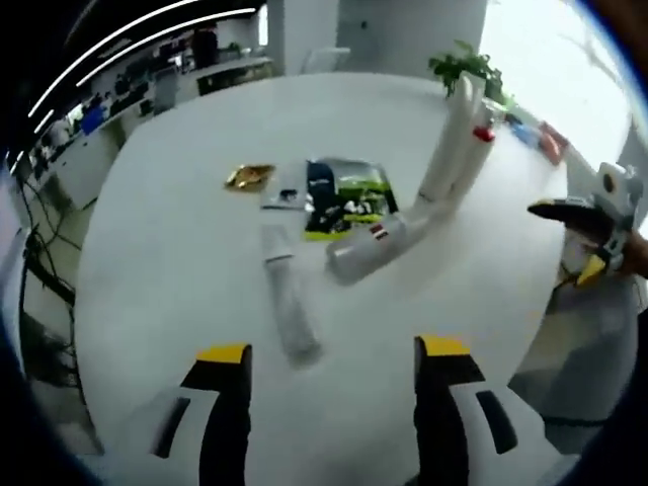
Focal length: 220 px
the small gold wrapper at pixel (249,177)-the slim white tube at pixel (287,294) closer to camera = slim white tube
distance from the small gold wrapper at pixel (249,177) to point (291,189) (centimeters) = 7.4
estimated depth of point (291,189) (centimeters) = 27.8
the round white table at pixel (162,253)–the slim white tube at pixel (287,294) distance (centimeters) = 18.5
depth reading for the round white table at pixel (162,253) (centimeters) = 21.3
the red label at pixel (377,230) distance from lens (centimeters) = 20.8
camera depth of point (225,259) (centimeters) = 21.6
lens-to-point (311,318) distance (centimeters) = 18.5
